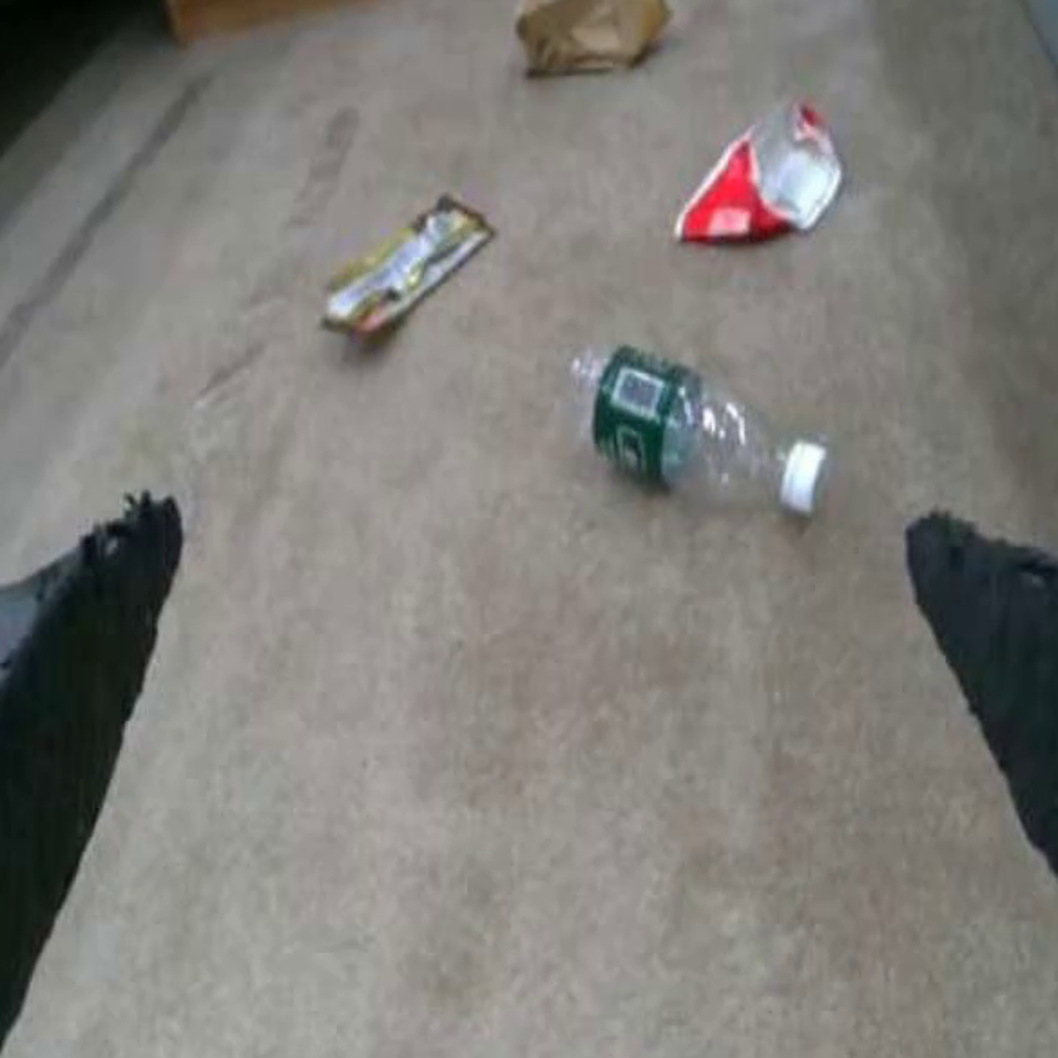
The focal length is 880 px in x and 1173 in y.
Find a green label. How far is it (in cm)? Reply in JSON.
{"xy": [640, 384], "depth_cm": 57.5}
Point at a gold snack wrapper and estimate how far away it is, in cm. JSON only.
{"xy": [386, 281], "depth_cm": 83.4}
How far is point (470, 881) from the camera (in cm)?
47.0
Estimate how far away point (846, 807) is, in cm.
44.3
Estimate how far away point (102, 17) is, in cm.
178.3
